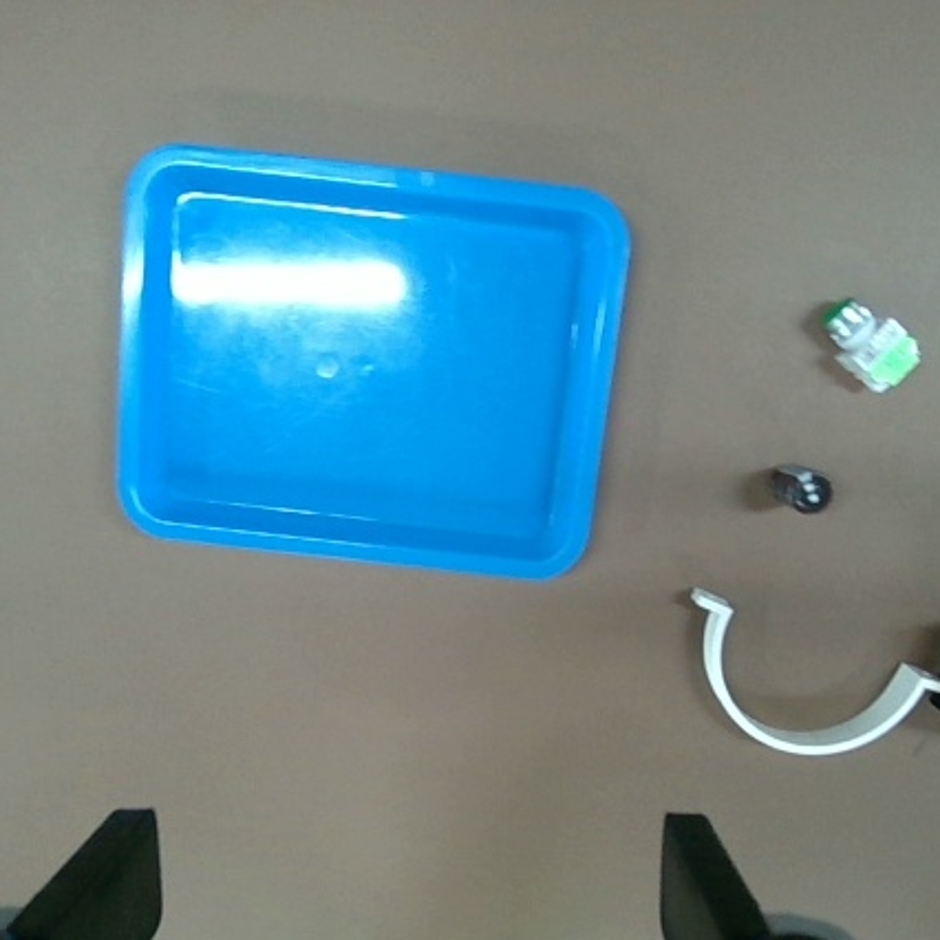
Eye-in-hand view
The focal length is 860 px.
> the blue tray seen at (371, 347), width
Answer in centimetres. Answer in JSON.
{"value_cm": 33.2}
